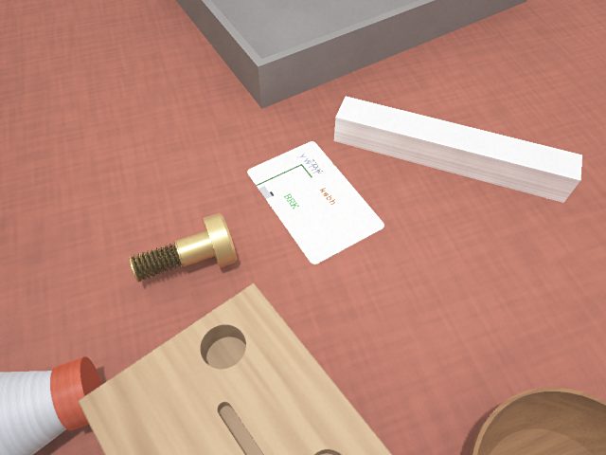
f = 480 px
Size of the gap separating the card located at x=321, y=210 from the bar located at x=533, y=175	1.3 cm
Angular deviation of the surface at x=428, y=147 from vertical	0 degrees
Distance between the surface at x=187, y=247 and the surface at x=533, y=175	21.8 cm
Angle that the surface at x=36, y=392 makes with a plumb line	71 degrees
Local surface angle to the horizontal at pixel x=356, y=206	0 degrees
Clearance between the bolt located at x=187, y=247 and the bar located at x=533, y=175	10.5 cm
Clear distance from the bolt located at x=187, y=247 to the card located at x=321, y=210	3.5 cm
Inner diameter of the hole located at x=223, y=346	1.8 cm
